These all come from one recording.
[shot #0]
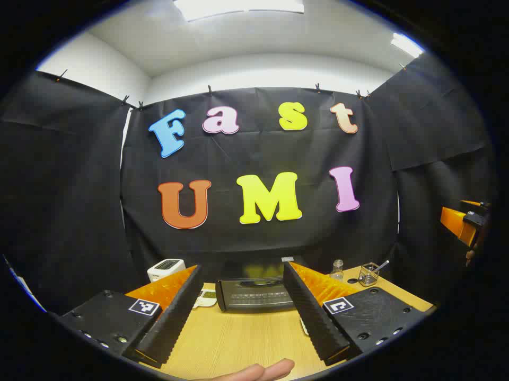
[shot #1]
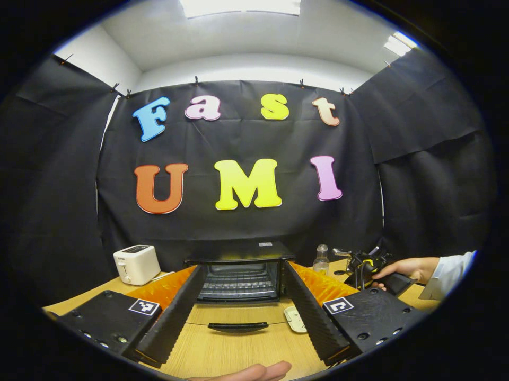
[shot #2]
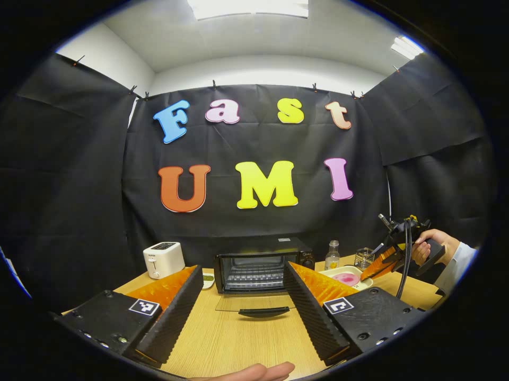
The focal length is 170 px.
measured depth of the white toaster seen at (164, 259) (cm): 54.9
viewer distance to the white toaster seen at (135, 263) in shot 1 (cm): 45.1
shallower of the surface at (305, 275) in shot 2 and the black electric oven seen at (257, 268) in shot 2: surface at (305, 275) in shot 2
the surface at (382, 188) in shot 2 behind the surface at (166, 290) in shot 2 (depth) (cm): 83.7
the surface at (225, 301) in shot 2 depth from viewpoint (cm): 44.4
